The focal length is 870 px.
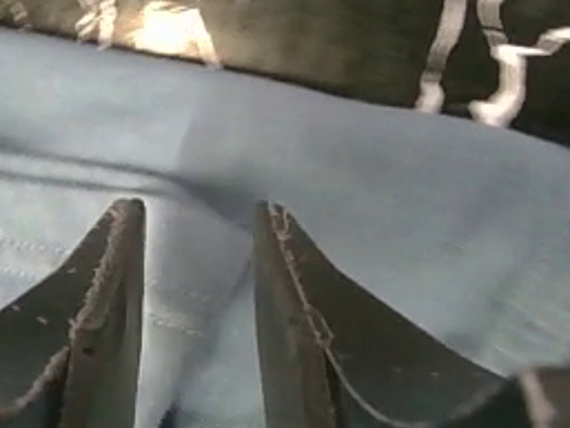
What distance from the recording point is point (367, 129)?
0.164m

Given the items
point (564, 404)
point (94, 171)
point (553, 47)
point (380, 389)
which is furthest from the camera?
point (94, 171)

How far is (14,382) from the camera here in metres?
0.076

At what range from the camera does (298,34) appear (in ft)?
0.553

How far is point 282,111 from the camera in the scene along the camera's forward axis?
0.168m

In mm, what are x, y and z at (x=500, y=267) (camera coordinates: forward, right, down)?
(161, 38, 9)

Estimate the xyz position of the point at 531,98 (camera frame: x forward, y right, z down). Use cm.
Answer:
(16.0, 4.4, -2.1)

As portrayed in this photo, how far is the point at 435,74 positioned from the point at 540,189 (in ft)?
0.092

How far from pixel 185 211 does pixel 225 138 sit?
16 mm

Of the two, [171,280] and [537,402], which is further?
[171,280]

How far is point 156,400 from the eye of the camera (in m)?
0.181

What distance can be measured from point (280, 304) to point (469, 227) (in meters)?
0.062

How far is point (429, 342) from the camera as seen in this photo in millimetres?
92

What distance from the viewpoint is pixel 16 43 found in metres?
0.179

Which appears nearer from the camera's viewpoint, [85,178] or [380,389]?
[380,389]

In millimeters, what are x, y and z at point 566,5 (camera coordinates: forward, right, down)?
(154, 49, -37)

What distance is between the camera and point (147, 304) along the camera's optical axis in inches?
6.91

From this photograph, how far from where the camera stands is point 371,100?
0.550 ft

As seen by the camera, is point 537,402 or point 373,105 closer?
point 537,402

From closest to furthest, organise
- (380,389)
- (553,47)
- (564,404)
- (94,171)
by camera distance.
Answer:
(564,404), (380,389), (553,47), (94,171)

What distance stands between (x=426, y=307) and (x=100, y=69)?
79 mm
